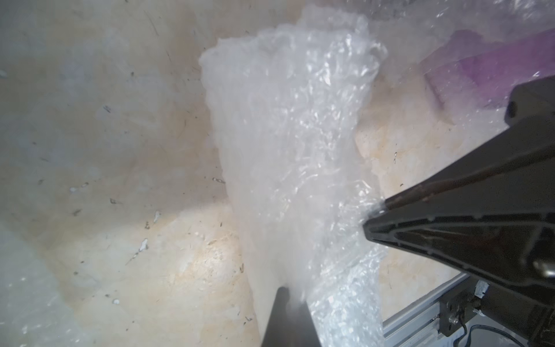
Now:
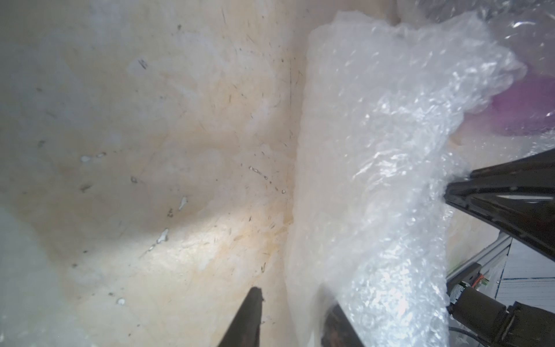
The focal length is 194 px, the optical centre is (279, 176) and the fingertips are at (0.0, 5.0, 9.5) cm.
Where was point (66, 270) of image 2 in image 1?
[70, 277]
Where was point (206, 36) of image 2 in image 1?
[156, 76]
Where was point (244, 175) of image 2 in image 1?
[209, 186]
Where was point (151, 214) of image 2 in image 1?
[130, 228]
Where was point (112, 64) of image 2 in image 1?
[83, 113]
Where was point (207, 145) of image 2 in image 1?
[171, 165]
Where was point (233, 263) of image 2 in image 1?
[211, 266]
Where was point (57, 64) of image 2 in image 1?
[44, 122]
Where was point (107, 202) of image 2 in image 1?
[94, 222]
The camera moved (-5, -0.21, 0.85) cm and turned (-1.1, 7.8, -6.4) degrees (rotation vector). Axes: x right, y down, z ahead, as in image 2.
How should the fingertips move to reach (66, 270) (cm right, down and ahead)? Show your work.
In image 1: (70, 277)
Lens distortion: small
With the camera's turn undone = (70, 277) rotated by (1.1, -7.8, 6.4) degrees = (-7, 261)
Disparity in x = -7 − 66 = -73 px
Pixels from centre = -7 − 279 = -286 px
Depth = (focal length × move right − pixels from centre × move ahead) ÷ disparity = (194 × (-5) − (-286) × 0.85) ÷ (-73) = (-970 − (-243.1)) ÷ (-73) = -726.9 ÷ (-73) = 10.0 cm
Right of the camera ≈ -11.0 cm
Down from the camera ≈ 4.5 cm
From the fingertips = (right, down, depth) − fingertips = (-11.0, 4.5, 10.0) − (0.0, 5.0, 9.5) = (-11.0, -0.5, 0.5) cm
Would closing now pinch that exact spot? no
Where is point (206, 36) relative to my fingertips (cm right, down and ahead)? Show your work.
In image 1: (156, 76)
Lens distortion: small
With the camera's turn undone = (156, 76) rotated by (1.1, -7.8, 6.4) degrees = (128, 45)
Disparity in x = 128 − 206 = -78 px
Pixels from centre = 128 − 279 = -151 px
Depth = (focal length × move right − pixels from centre × move ahead) ÷ disparity = (194 × (-5) − (-151) × 0.85) ÷ (-78) = (-970 − (-128.35)) ÷ (-78) = -841.65 ÷ (-78) = 10.8 cm
Right of the camera ≈ -4.1 cm
Down from the camera ≈ -7.3 cm
From the fingertips = (right, down, depth) − fingertips = (-4.1, -7.3, 10.8) − (0.0, 5.0, 9.5) = (-4.1, -12.3, 1.3) cm
Would closing now pinch that exact spot? no
